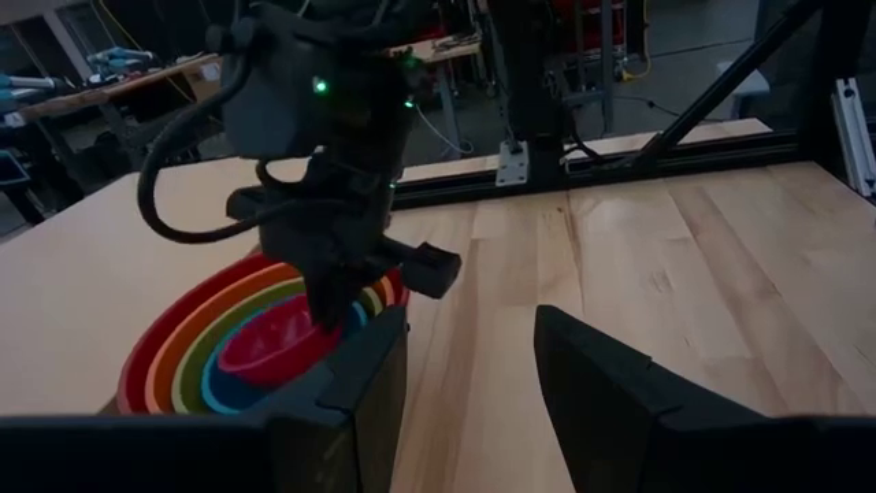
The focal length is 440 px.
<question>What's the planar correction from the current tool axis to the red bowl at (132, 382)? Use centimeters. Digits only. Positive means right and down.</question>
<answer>(-27.6, 17.9)</answer>
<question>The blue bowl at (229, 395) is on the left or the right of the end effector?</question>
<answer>left</answer>
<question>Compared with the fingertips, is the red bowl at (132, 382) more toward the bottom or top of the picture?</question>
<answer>bottom</answer>
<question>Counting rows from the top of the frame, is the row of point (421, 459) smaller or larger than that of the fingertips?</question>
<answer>larger</answer>
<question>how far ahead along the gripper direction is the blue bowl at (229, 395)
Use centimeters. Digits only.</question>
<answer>21.9</answer>
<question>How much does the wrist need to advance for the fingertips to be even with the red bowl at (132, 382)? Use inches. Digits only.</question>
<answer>8.5</answer>
